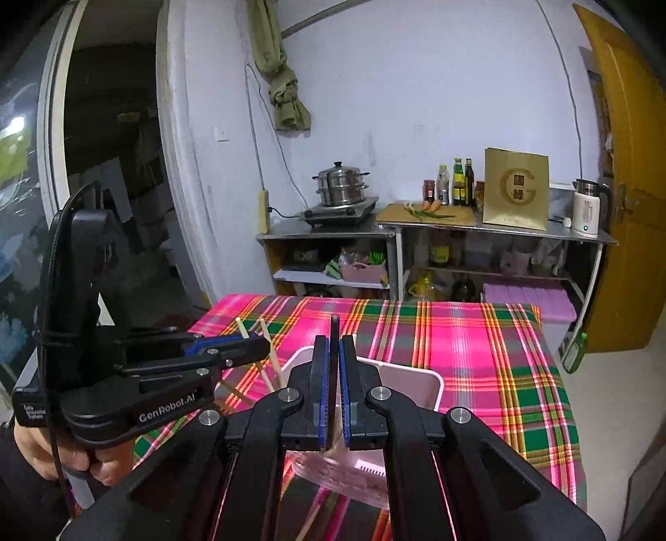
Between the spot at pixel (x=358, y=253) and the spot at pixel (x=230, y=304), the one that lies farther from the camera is the spot at pixel (x=358, y=253).
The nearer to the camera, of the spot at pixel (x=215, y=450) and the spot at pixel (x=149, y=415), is the spot at pixel (x=215, y=450).
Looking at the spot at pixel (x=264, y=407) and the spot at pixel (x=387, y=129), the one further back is the spot at pixel (x=387, y=129).
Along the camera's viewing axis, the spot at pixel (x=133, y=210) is 85.8 inches out.
